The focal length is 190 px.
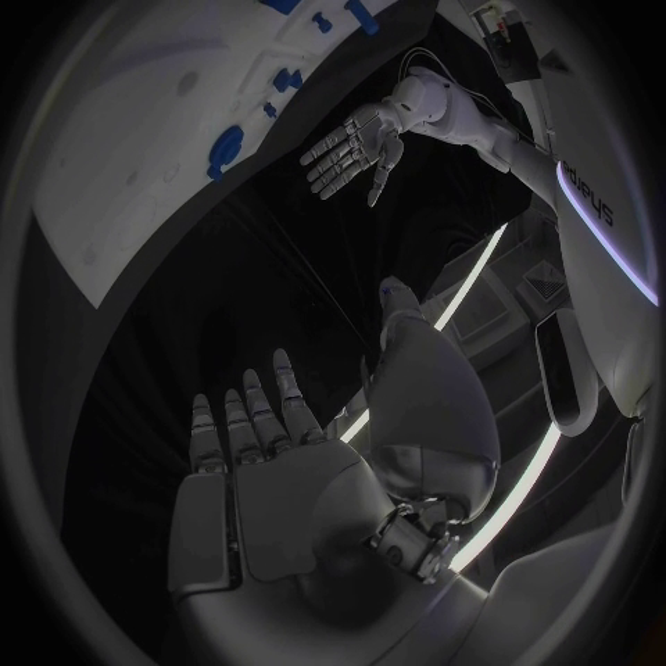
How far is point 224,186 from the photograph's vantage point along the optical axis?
0.274 m

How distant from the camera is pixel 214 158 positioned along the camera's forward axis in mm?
163

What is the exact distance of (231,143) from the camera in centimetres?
16.9

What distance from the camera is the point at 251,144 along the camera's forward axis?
23.5 centimetres

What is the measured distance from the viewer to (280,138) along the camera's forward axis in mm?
314

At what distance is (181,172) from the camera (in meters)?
0.123

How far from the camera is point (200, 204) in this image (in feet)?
0.791
